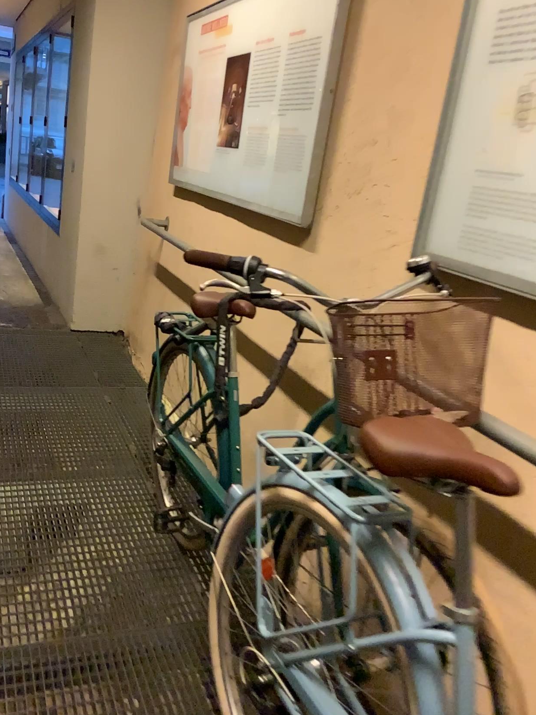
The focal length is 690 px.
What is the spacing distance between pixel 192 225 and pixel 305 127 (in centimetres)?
141

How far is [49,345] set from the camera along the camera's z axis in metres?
4.27

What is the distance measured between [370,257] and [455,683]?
1.28 meters

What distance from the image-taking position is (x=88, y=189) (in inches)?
178

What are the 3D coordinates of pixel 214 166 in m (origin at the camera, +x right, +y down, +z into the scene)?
(-0.26, -0.92, 3.29)

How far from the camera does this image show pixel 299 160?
244 centimetres

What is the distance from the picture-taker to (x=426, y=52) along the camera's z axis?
1.83 metres

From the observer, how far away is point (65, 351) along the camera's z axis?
4200mm

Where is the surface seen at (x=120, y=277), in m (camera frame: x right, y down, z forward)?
(-1.01, -0.55, 4.67)

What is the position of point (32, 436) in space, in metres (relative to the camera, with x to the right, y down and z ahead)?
(-1.03, 0.34, 3.00)

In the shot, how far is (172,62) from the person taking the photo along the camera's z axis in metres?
4.35

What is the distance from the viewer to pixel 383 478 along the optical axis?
1.51m

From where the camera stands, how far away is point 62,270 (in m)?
4.78

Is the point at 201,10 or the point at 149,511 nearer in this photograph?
the point at 149,511

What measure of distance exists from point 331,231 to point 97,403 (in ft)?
5.75

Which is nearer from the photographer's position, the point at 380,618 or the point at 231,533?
the point at 380,618

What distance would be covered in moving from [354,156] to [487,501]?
120 cm

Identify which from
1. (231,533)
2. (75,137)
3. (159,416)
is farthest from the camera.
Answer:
(75,137)

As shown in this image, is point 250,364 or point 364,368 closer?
point 364,368

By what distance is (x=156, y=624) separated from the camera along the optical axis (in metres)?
1.96

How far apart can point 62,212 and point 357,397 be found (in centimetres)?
404

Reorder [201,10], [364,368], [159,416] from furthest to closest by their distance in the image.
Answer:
[201,10], [159,416], [364,368]

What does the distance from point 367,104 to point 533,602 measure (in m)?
1.46
